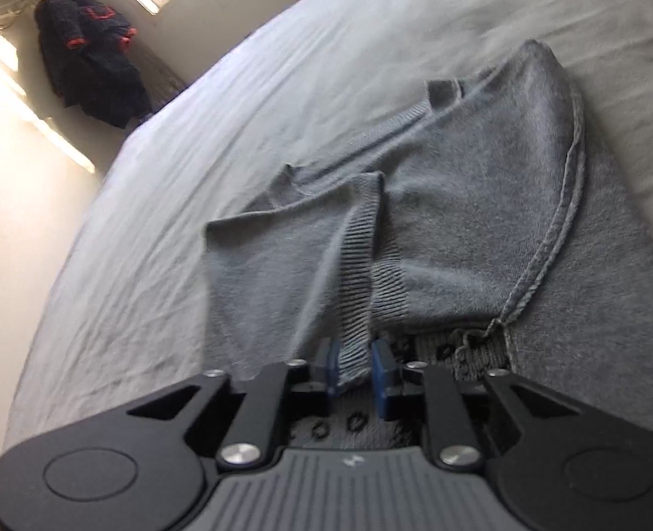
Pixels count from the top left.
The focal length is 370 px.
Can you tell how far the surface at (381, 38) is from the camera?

43.2 cm

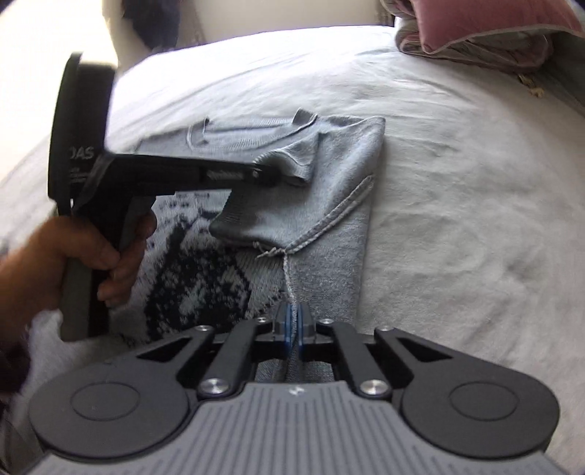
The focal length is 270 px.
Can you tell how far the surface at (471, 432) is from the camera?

3.7 cm

